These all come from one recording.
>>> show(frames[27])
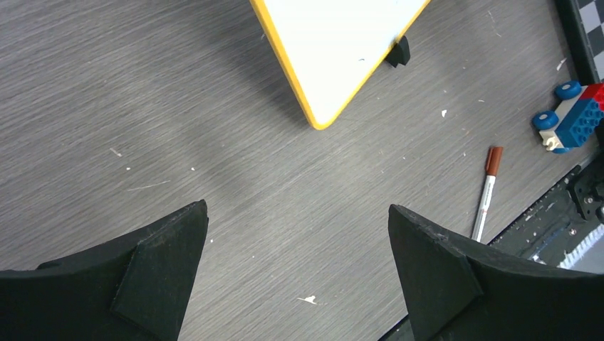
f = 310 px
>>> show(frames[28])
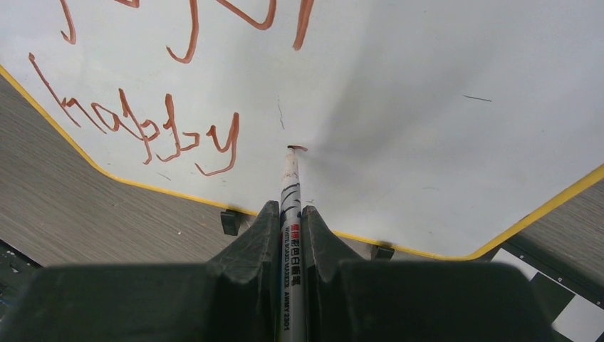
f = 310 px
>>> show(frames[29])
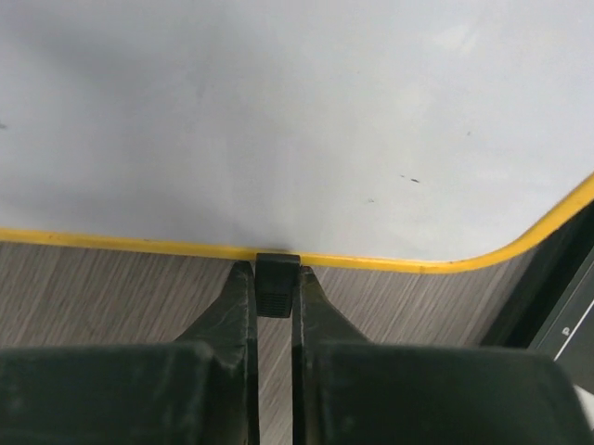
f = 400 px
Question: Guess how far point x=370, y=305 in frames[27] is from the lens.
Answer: 36.5 cm

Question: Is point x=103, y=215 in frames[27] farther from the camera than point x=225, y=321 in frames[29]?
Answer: Yes

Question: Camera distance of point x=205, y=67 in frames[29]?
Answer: 13.3 cm

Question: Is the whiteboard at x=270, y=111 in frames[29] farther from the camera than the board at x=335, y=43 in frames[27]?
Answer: No

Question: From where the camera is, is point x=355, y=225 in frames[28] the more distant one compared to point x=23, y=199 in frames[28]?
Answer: No

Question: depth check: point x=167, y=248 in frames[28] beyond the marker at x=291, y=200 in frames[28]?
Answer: Yes

